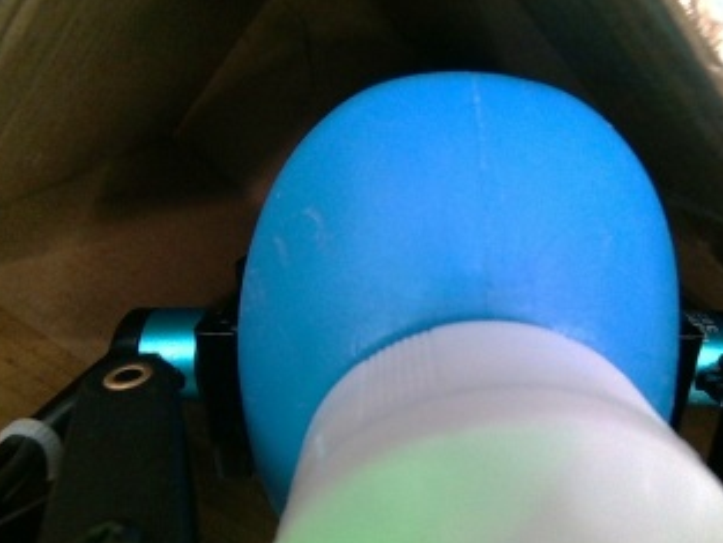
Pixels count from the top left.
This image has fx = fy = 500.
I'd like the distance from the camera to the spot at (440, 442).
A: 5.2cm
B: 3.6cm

A

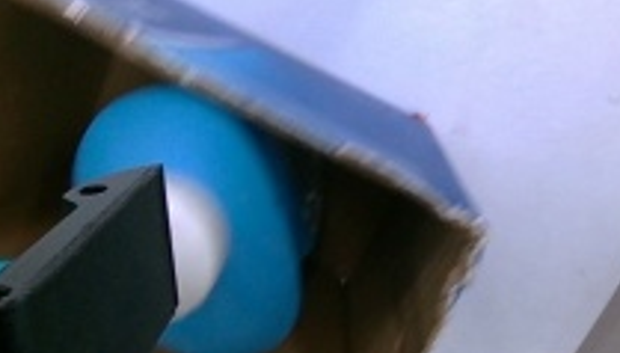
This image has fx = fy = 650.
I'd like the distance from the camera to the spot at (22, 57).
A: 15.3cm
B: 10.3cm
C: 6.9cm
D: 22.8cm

D

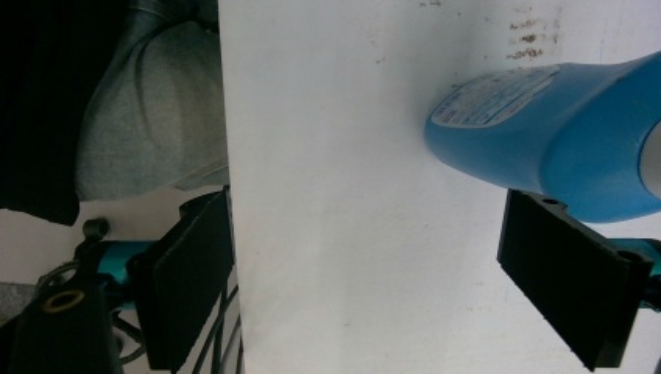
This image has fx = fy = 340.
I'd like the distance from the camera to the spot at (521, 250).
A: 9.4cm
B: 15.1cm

A

